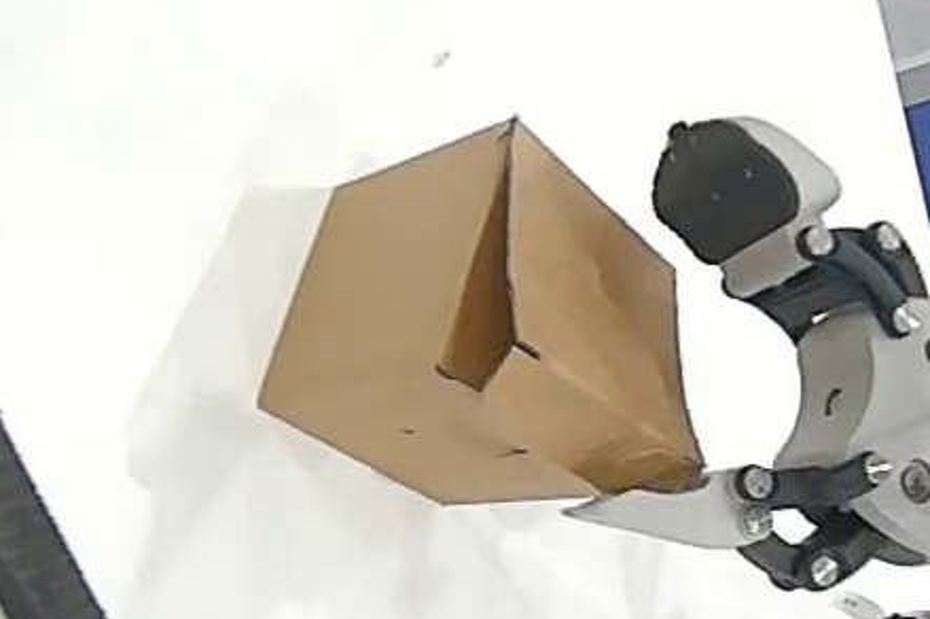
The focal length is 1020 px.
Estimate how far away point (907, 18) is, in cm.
264.7
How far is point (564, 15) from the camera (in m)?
0.428
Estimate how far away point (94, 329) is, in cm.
26.6
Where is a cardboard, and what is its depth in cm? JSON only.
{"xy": [481, 327], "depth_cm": 25.6}
